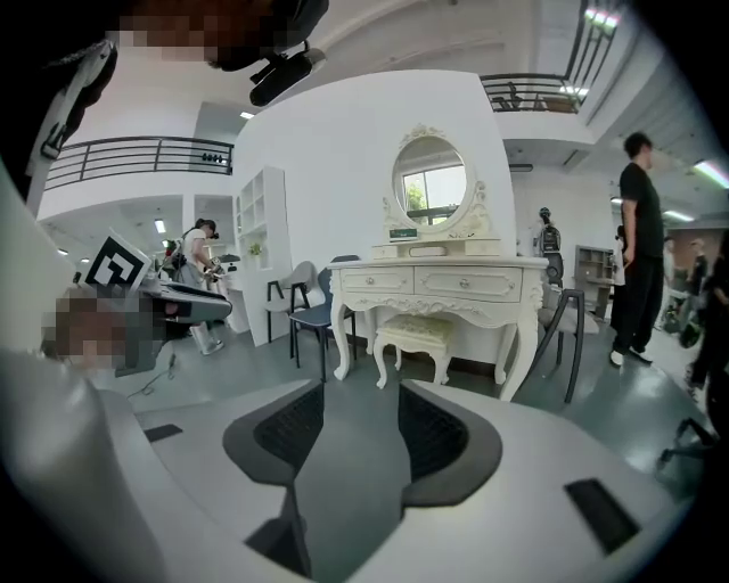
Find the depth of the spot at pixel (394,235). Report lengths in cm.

It's roughly 81.0 centimetres from the lens.

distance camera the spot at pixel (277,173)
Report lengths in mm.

It's roughly 1278 millimetres from the lens.

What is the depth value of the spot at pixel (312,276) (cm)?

The camera is 133.2 centimetres from the spot at pixel (312,276).

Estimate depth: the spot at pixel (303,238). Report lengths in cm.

About 133.5 centimetres from the camera.

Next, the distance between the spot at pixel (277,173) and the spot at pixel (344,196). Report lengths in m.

It's about 0.845 metres.

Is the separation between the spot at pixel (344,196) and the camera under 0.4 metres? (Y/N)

N

